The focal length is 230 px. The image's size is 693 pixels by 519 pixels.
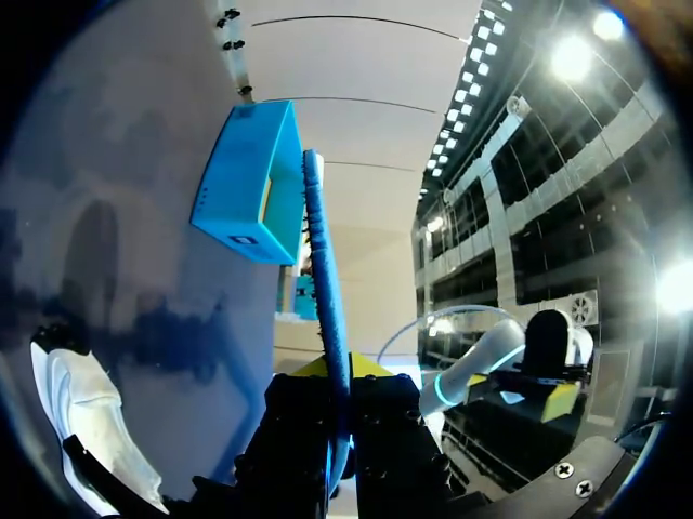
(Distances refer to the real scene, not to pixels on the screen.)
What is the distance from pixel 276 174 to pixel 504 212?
5.276 metres

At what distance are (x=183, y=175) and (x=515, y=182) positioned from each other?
5.589 m

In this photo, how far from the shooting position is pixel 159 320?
0.860ft

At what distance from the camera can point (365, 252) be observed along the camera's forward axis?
2668 millimetres

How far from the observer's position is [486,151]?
179.16 inches

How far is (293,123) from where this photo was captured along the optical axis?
0.465 metres

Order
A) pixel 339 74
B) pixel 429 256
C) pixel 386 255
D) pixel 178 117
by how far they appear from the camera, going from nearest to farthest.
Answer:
pixel 178 117
pixel 339 74
pixel 386 255
pixel 429 256

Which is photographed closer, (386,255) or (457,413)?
(386,255)

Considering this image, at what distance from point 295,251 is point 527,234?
488.0cm

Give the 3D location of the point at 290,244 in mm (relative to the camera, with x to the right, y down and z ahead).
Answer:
(-170, -63, 705)

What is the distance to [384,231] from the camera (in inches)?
110.72

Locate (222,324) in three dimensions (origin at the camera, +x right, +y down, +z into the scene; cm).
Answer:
(-29.4, 14.4, 48.2)

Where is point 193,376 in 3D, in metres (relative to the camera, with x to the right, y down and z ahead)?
(-0.299, 0.221, 0.340)

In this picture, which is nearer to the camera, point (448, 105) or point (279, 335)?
point (448, 105)

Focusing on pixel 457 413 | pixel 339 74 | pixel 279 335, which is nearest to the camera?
pixel 339 74

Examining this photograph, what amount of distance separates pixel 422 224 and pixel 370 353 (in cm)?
598.2

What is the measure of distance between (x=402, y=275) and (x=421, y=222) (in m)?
5.268

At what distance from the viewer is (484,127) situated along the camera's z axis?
4.307 meters

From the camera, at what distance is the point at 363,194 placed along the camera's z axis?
2.543m

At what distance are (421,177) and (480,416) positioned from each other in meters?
5.397

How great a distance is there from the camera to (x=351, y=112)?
1.740 m

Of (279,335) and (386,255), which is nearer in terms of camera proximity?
(279,335)

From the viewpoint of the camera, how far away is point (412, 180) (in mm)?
2404
